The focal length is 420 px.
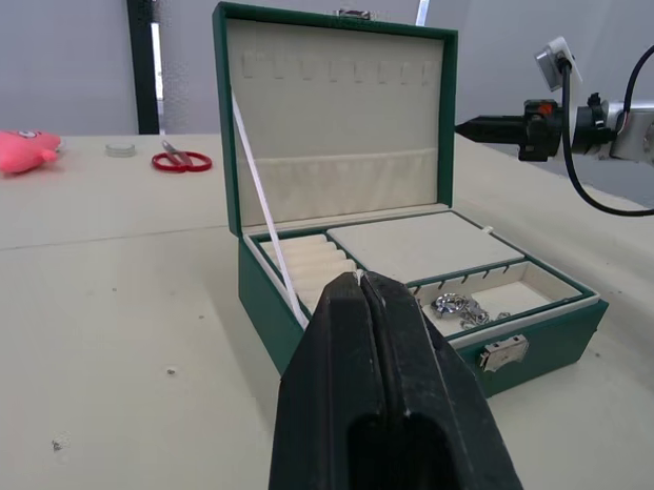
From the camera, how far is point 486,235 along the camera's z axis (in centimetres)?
39.4

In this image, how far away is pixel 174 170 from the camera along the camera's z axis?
1.927 ft

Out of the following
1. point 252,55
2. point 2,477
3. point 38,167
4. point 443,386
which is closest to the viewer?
point 443,386

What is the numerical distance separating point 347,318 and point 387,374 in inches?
0.51

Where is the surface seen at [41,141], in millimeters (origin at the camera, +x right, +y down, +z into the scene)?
(-375, -136, 536)

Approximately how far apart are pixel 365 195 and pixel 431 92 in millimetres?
122

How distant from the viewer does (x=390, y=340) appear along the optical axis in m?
0.067

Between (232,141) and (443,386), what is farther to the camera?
(232,141)

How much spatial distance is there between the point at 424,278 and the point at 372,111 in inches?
6.45

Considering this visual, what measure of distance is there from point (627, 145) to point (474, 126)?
14.1cm

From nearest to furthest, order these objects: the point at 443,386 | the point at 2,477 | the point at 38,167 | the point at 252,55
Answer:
1. the point at 443,386
2. the point at 2,477
3. the point at 252,55
4. the point at 38,167

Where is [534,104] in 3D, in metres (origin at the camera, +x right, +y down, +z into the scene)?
(0.209, -0.142, 0.417)

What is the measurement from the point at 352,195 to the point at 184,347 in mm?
197

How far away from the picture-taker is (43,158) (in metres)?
0.534

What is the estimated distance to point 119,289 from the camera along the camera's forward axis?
13.61 inches

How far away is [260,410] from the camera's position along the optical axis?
0.260m

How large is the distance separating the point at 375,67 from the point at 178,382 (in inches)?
11.85

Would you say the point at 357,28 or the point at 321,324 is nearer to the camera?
the point at 321,324

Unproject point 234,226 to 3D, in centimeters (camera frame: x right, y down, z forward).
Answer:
(-7.6, -1.5, 34.1)

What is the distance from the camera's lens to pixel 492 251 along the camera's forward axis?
0.366 meters

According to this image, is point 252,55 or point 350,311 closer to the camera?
point 350,311

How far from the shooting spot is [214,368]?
0.286m

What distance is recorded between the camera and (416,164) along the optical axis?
1.362 ft
